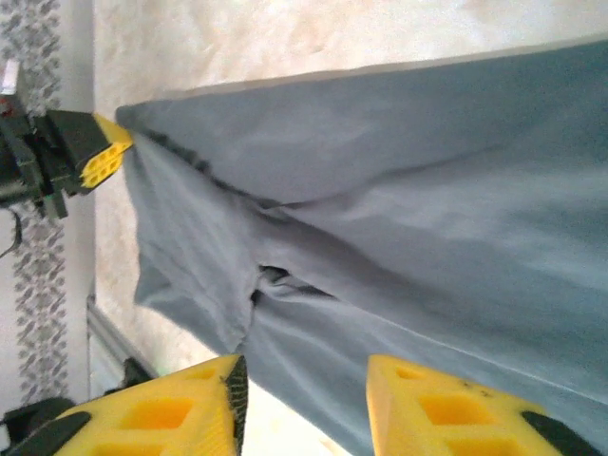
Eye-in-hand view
Input: How far off is the t-shirt at column 399, row 190 from whoever took this picture? Measure in inches.
Output: 7.9
Input: How far off is the point at column 440, row 420 from the point at column 291, row 403? Measure in inches.
Output: 8.5
Input: Which of the two, the point at column 291, row 403 or the point at column 522, row 365, is further from the camera?
Output: point at column 291, row 403
